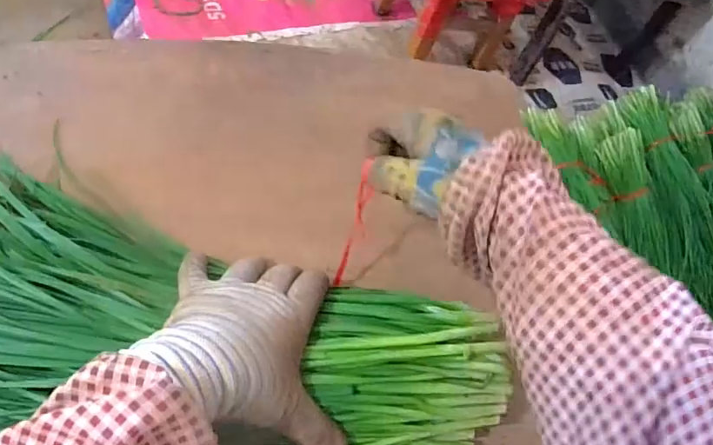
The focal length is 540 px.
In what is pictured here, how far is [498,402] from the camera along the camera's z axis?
0.36 m

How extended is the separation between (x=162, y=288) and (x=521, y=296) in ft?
0.80

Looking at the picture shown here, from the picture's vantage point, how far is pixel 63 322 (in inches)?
12.75

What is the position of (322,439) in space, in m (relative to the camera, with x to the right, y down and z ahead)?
(-0.017, 0.134, 0.313)

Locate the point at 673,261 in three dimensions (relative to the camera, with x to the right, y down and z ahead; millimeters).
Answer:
(666, 57, 957)

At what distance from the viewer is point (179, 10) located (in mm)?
1048

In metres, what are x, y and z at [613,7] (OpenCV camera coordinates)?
(0.813, -0.635, 1.383)

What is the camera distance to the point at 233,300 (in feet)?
1.06

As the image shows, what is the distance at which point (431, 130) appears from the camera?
347 mm

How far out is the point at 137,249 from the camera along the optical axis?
390 millimetres

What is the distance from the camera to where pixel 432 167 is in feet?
1.11

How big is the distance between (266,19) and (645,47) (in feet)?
3.58

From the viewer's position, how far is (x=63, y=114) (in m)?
0.44

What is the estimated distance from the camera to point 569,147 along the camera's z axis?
3.146ft

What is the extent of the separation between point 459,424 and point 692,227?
3.029 feet
